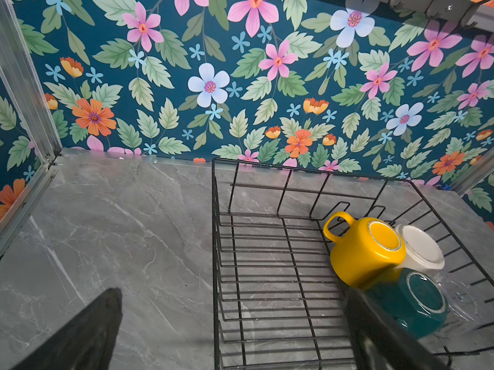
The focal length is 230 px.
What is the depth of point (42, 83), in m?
0.46
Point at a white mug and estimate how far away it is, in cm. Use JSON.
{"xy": [425, 259], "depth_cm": 36.3}
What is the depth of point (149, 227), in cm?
42.9
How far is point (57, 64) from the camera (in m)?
0.43
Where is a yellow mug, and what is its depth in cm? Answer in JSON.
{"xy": [369, 250], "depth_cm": 34.3}
